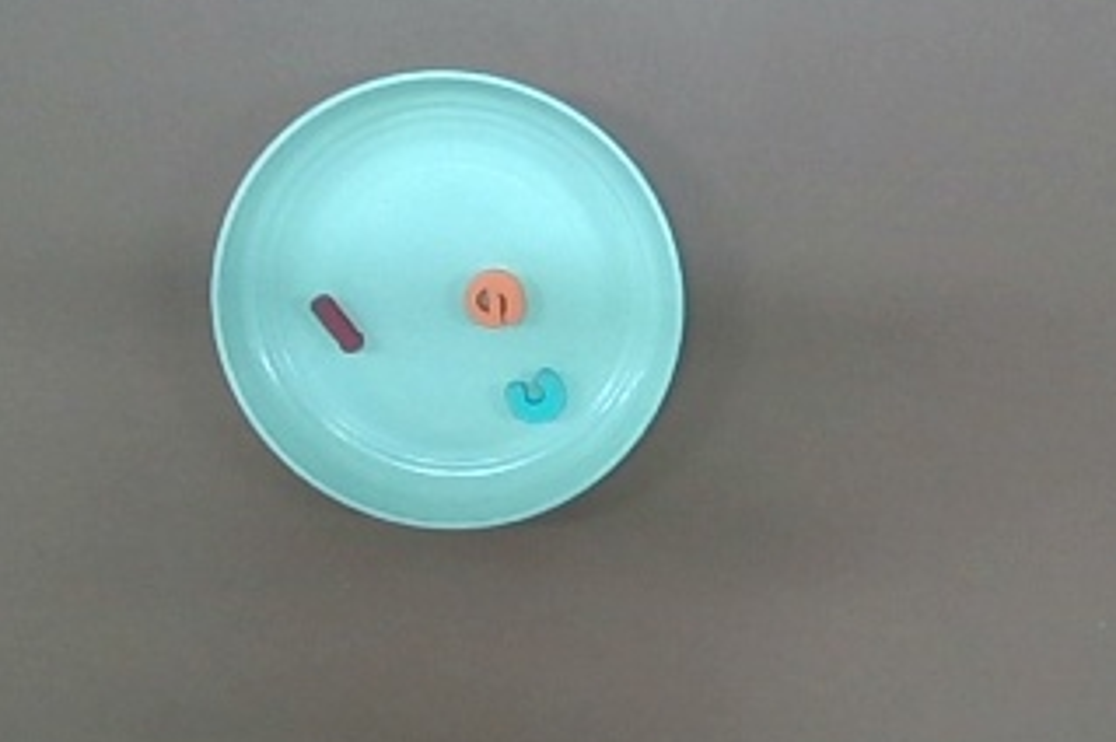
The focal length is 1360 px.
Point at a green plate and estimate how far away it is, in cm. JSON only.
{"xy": [292, 449], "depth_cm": 58.6}
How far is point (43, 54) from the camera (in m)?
0.56
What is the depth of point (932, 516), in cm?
63.9
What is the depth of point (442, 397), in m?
0.60
